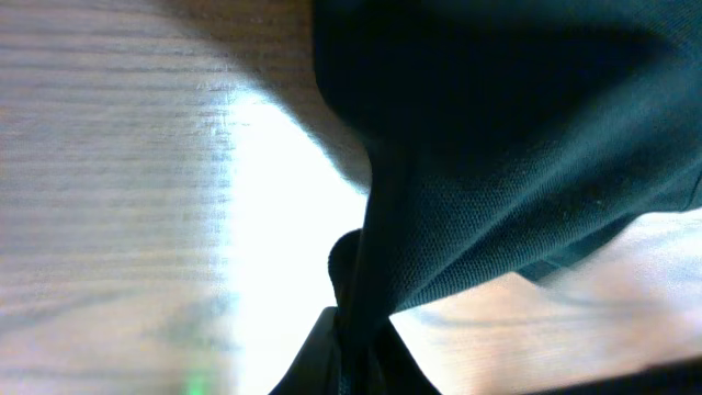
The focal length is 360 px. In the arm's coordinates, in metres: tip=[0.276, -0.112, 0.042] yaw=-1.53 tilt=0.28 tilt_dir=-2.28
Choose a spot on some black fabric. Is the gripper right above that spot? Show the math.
Black fabric: at (520, 108)
Where the gripper would land: (323, 205)
Offset right in the image ≈ 0.060 m
Offset up in the image ≈ 0.042 m
Image right, in the arm's axes = (cos(yaw), sin(yaw)) = (cos(-1.53), sin(-1.53)) = (0.041, -0.999)
Image up, in the arm's axes = (-sin(yaw), cos(yaw)) = (0.999, 0.041)
Move = offset right · image right + offset up · image up = 0.060 · (0.041, -0.999) + 0.042 · (0.999, 0.041) = (0.044, -0.058) m
Goal = tip + move = (0.276, -0.112) + (0.044, -0.058) = (0.320, -0.170) m
Distance to move = √(0.044² + (-0.058)²) = 0.073 m
Lined up (within 0.02 m)? 0.073 ≥ 0.02, so no
